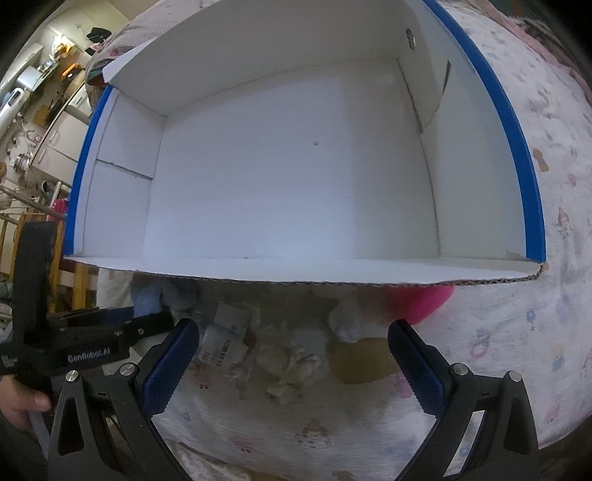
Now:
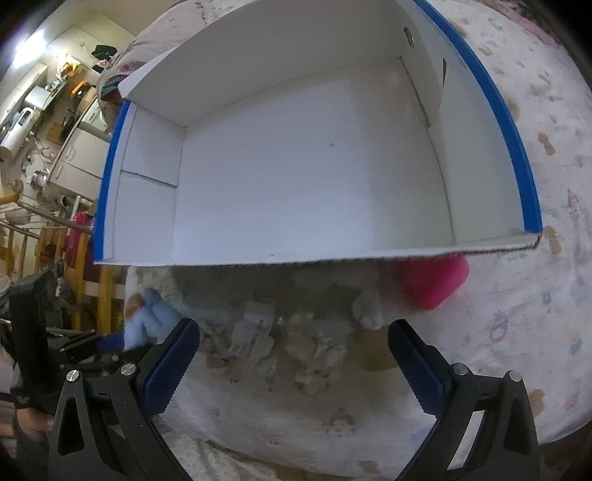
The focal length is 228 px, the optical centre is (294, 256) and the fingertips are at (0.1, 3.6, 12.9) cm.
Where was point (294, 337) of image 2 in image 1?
[266, 350]
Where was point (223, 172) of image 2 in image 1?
[201, 166]
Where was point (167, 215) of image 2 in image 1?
[141, 209]
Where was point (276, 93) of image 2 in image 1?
[264, 85]
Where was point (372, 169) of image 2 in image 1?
[358, 173]
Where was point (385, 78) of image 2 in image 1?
[379, 79]
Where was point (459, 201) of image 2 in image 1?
[449, 214]
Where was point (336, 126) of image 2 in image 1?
[323, 125]
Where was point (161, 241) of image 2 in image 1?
[133, 237]
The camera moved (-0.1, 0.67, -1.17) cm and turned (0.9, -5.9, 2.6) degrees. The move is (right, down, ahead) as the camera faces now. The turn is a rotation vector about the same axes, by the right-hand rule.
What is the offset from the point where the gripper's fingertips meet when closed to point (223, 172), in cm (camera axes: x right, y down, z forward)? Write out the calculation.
In image 1: (201, 166)
Lens distortion: too large to triangulate
Estimated depth ≈ 25.3 cm
Right of the camera ≈ -8.5 cm
Down from the camera ≈ -10.1 cm
Offset = (right, down, depth) - fingertips = (-8.5, -10.1, 25.3) - (0.1, 3.6, 12.9) = (-8.6, -13.7, 12.4) cm
Between the fingers? no
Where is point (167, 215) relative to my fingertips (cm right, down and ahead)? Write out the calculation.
In image 1: (141, 209)
Lens distortion: too large to triangulate
Estimated depth ≈ 27.9 cm
Right of the camera ≈ -17.6 cm
Down from the camera ≈ -5.7 cm
Offset = (right, down, depth) - fingertips = (-17.6, -5.7, 27.9) - (0.1, 3.6, 12.9) = (-17.7, -9.3, 15.0) cm
Between the fingers? no
